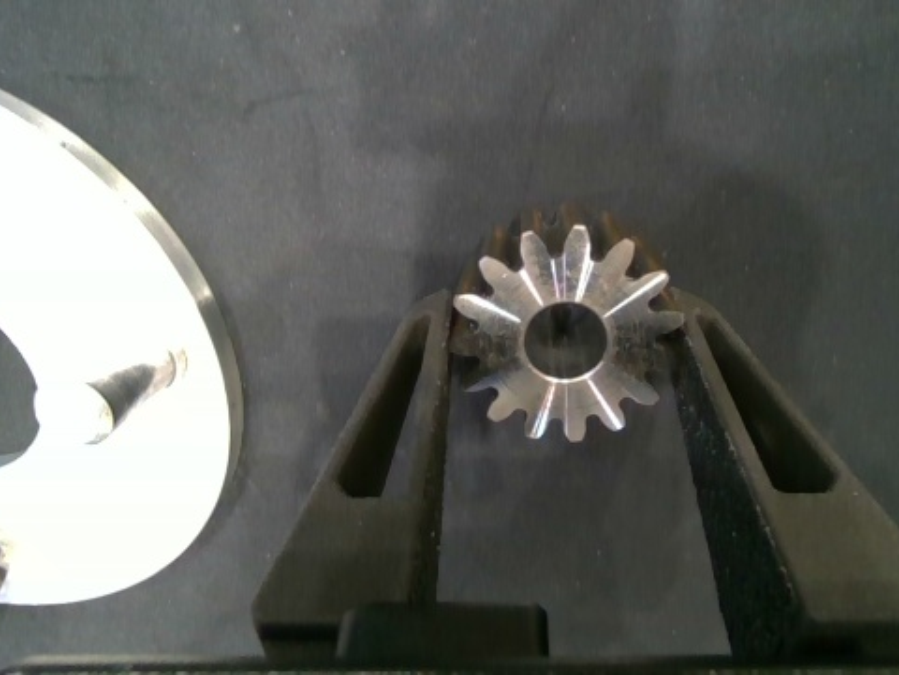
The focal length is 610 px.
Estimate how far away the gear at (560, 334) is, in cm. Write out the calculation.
Physical size ≈ 3.6 cm
Edges: (485, 347), (681, 315)
Size in the image = √((681 − 485)² + (347 − 315)²) = 199 px
Distance from the camera = focal length × physical size ÷ size in the image = 610 × 3.6 ÷ 199 = 11.0 cm
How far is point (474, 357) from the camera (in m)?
0.116
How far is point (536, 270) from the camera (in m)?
0.108
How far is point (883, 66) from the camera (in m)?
0.111
